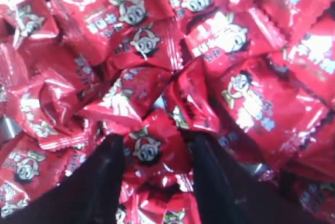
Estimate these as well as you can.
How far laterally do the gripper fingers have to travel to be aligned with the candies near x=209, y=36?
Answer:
0.8 in right or so.
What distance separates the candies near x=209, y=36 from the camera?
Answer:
Around 4.4 in.
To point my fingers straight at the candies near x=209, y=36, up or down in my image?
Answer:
Move the hand up.
